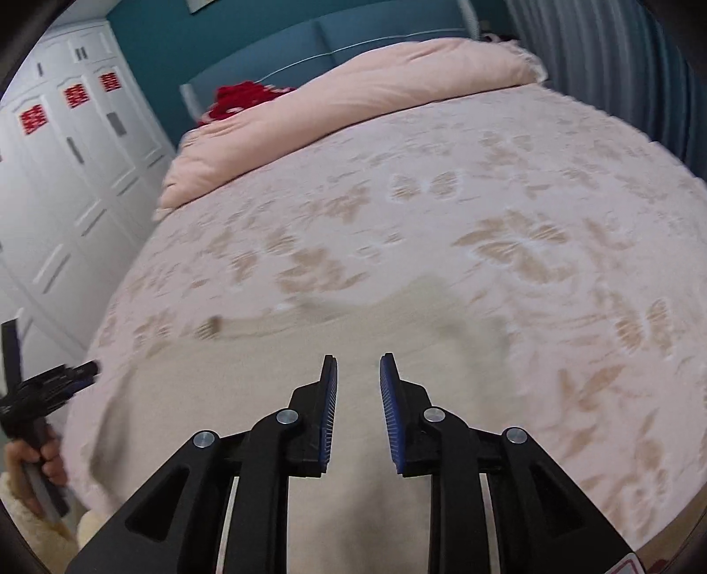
depth from camera for pixel (547, 436) 14.8 centimetres
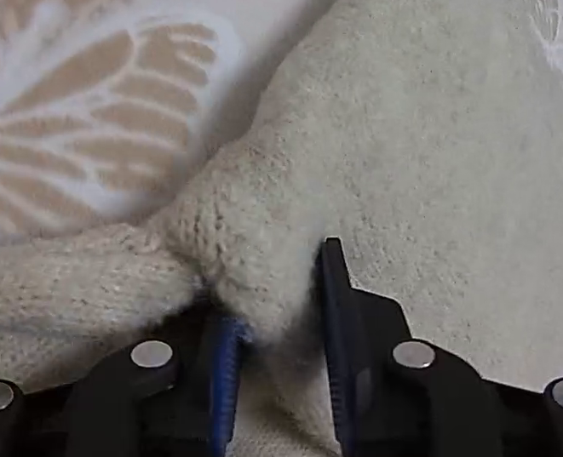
depth from camera for pixel (23, 63) 9.5 centimetres
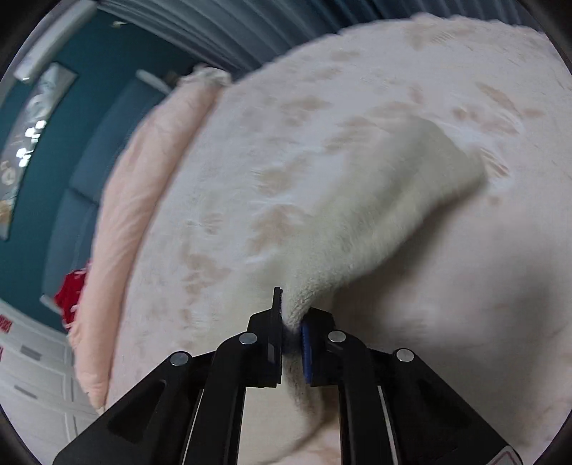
depth from camera for pixel (280, 321) 9.5 centimetres
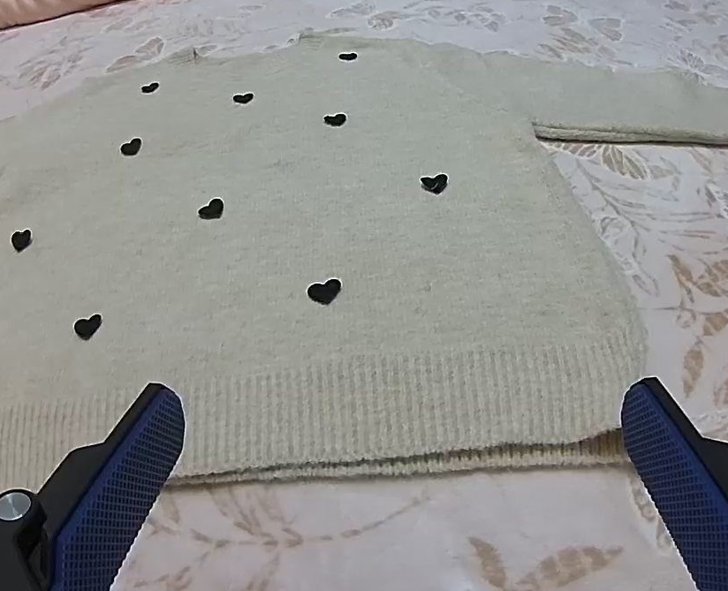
depth from camera for pixel (345, 547) 23.1 centimetres
